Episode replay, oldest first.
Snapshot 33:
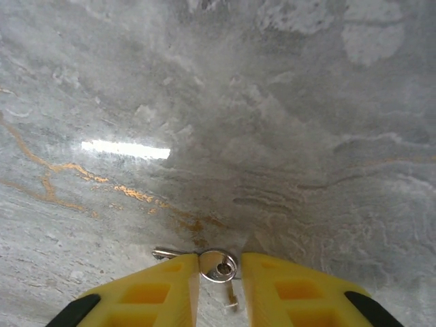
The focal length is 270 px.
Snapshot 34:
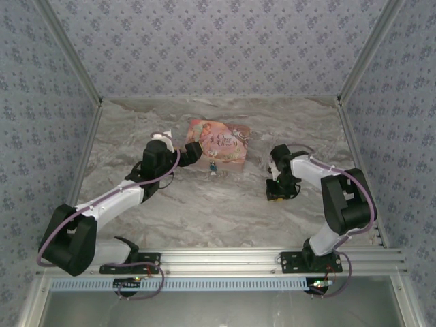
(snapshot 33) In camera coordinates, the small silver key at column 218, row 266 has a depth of 9 cm.
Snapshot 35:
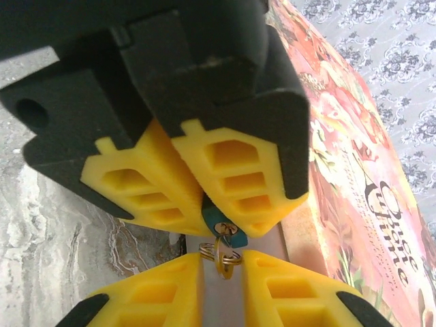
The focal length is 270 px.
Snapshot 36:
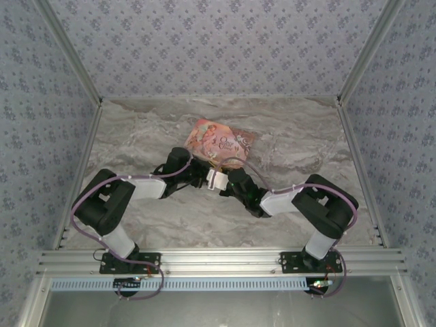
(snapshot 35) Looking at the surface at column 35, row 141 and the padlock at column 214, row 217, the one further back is the padlock at column 214, row 217.
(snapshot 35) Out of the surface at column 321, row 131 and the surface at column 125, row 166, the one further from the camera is the surface at column 321, row 131.
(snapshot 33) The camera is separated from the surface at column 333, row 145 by 7 cm.
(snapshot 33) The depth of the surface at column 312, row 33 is 5 cm.
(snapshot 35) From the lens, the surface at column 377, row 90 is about 46 cm away.
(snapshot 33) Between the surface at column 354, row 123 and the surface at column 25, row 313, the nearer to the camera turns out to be the surface at column 354, row 123.
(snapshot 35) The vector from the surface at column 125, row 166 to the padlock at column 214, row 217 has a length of 4 cm.
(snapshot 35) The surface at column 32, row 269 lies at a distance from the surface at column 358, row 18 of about 56 cm.
